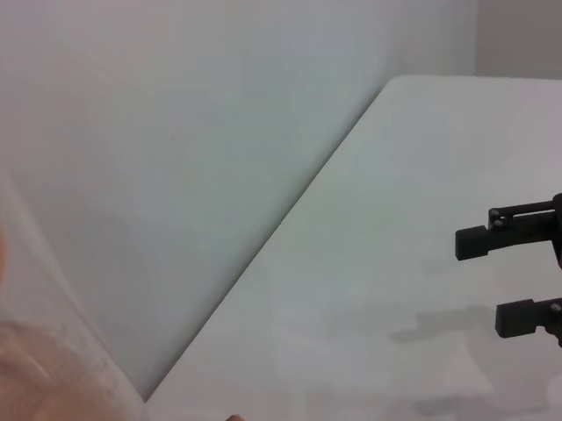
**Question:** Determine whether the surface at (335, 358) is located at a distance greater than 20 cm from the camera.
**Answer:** Yes.

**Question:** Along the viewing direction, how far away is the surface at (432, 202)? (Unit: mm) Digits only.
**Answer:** 515

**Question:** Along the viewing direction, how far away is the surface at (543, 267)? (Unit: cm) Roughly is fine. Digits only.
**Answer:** 43

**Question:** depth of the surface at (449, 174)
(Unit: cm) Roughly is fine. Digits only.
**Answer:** 54

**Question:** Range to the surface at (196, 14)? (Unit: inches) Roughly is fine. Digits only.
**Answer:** 16

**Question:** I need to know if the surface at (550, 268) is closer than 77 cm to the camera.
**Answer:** Yes.

